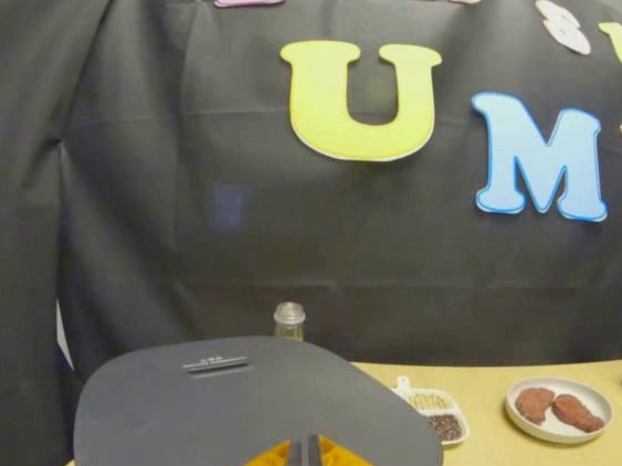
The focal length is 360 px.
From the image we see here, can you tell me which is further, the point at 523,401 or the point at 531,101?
the point at 531,101

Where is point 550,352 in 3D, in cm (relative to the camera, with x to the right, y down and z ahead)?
(61.3, 32.7, 69.5)

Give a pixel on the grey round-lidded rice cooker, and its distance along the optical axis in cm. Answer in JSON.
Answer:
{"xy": [246, 416], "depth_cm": 17.7}

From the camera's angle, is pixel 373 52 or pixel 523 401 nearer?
pixel 523 401

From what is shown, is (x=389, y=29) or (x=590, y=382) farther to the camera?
(x=389, y=29)

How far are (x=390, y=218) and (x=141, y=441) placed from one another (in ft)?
2.09

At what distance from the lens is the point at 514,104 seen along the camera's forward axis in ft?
2.27

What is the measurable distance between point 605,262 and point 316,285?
2.491 ft

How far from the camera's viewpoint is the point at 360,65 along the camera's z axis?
2.313 ft

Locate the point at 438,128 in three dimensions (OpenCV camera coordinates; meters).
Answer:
(0.272, -0.260, 0.699)

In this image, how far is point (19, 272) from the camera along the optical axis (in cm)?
56.0

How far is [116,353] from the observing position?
0.74 m

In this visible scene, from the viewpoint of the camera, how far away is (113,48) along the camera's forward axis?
69.1cm

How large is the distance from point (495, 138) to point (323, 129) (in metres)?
0.39

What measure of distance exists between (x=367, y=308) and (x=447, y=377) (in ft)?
0.77

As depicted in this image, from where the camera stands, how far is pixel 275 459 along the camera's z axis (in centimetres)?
11.2

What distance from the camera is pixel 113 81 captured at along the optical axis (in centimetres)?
69.3

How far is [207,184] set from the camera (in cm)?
71.3
